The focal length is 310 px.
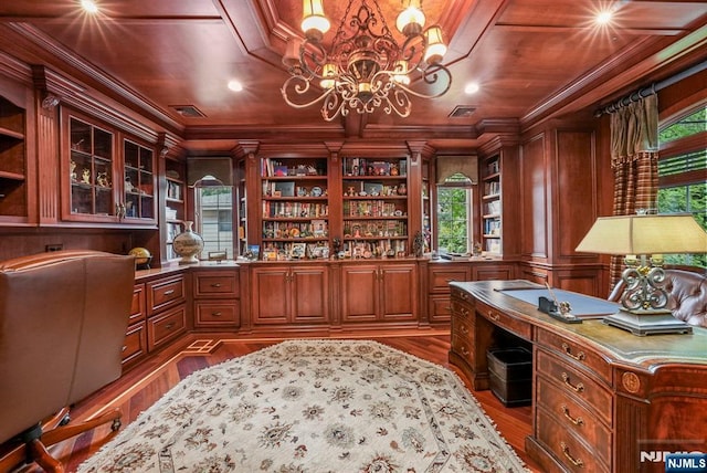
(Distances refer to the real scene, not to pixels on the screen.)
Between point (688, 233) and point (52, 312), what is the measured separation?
9.53ft

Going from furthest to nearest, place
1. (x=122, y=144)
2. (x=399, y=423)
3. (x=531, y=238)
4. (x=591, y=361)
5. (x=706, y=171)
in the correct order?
(x=531, y=238) → (x=122, y=144) → (x=706, y=171) → (x=399, y=423) → (x=591, y=361)

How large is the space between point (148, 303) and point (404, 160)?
11.8 ft

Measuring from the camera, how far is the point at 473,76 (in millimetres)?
2785

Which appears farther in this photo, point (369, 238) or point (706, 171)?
point (369, 238)

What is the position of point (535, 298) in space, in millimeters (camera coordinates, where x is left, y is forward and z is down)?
(-1295, 2182, 445)

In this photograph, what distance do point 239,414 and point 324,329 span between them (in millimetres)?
1861

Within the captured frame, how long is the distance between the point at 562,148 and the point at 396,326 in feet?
9.49

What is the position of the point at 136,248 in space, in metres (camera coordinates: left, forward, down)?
(2.64, 3.73, 0.14)

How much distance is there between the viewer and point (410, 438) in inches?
74.0

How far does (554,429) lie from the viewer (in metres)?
1.60

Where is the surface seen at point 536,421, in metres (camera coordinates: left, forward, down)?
(-1.03, 1.73, 1.05)

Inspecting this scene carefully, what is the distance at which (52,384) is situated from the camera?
1.52 metres

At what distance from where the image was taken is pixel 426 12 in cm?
215

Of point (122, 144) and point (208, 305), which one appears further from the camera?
point (208, 305)

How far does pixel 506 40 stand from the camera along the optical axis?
87.9 inches

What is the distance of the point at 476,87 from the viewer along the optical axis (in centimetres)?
301

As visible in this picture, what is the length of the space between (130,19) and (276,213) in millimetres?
2600

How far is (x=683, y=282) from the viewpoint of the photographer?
6.43 ft

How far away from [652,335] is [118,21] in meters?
3.46

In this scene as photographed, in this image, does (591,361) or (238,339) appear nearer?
(591,361)

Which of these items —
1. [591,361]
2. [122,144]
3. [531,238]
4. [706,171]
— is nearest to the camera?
[591,361]

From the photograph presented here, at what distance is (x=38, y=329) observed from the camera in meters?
1.39
